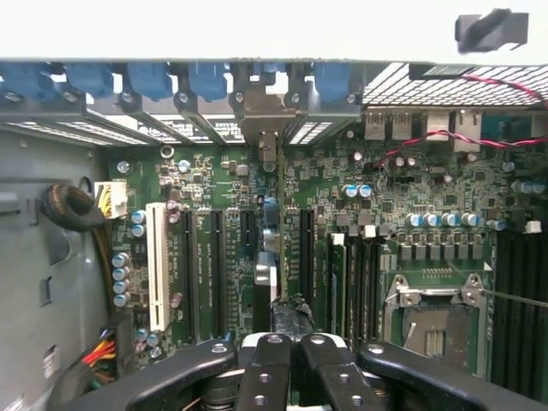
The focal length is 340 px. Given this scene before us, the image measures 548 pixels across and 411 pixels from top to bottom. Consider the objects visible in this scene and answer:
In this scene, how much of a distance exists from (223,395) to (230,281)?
0.147 metres

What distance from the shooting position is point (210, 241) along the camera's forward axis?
0.236 meters

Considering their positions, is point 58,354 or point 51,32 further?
point 58,354

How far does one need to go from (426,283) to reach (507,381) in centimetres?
9.8

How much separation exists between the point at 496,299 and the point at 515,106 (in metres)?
0.137

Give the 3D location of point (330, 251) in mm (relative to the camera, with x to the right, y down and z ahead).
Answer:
(39, 29, 234)

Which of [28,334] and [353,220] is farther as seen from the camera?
[353,220]

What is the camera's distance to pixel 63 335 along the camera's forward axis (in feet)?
0.625

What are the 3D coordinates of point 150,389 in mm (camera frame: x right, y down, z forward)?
(-30, 43, 80)

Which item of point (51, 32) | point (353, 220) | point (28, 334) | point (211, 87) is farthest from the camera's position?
point (353, 220)

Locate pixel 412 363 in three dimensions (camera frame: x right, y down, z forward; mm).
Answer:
(39, 43, 94)

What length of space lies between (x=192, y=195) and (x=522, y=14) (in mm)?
195

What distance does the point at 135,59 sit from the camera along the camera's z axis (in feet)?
0.272

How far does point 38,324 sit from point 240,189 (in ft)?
0.448

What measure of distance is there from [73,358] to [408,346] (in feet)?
0.731

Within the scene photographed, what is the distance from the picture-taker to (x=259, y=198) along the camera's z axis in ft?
0.767

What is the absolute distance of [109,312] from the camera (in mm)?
243

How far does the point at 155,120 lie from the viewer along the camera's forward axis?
14.2cm

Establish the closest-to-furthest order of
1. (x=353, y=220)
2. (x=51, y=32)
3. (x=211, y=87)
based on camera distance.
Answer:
(x=51, y=32) → (x=211, y=87) → (x=353, y=220)

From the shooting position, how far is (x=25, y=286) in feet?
0.526

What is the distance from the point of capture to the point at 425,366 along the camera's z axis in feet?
0.302

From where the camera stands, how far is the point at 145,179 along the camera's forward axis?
0.759 feet

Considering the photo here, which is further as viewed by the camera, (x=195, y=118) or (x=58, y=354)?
(x=58, y=354)
